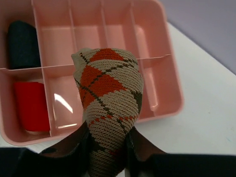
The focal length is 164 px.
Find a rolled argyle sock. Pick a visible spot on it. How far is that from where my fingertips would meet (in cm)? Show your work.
Where the fingertips would meet: pixel (111, 121), depth ≈ 14.9 cm
Rolled argyle sock: pixel (108, 104), depth ≈ 10.3 cm
Forward = object depth - fingertip depth = 10.3 - 14.9 = -4.6 cm
Right of the fingertips ≈ 0.0 cm
Down from the fingertips ≈ -1.6 cm
Total distance = √(forward² + right² + down²) = √((-4.6)² + 0.0² + (-1.6)²) = 4.9 cm
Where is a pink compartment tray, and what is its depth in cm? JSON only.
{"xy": [168, 75], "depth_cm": 32.8}
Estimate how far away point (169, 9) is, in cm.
38.7
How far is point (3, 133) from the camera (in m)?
0.226
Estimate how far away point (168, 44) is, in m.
0.318
